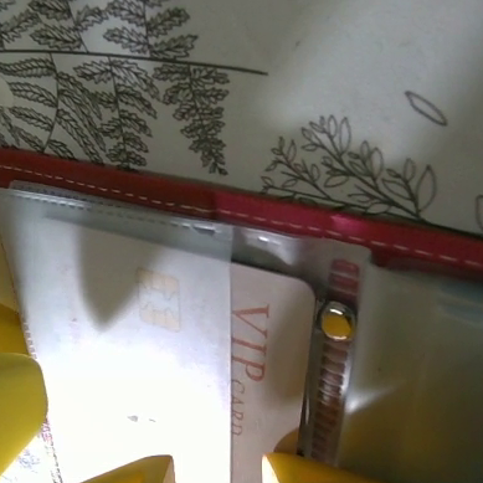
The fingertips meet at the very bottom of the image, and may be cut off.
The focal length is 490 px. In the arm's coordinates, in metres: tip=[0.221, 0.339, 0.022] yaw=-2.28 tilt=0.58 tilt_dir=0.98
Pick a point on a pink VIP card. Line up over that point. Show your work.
Pink VIP card: pixel (252, 368)
Where the gripper would land: (241, 453)
Error right in the picture ≈ 0.002 m
Error up in the picture ≈ 0.023 m
Picture right, in the arm's axes = (cos(yaw), sin(yaw)) = (cos(-2.28), sin(-2.28)) = (-0.651, -0.759)
Picture up, in the arm's axes = (-sin(yaw), cos(yaw)) = (0.759, -0.651)
Move = error right * picture right + error up * picture up = 0.002 * (-0.651, -0.759) + 0.023 * (0.759, -0.651) = (0.016, -0.016) m
Target = tip + move = (0.221, 0.339) + (0.016, -0.016) = (0.237, 0.323) m
Length of the move = sqrt(0.016^2 + (-0.016)^2) = 0.023 m
Lined up to begin with (within 0.02 m)? 0.023 >= 0.02, so no
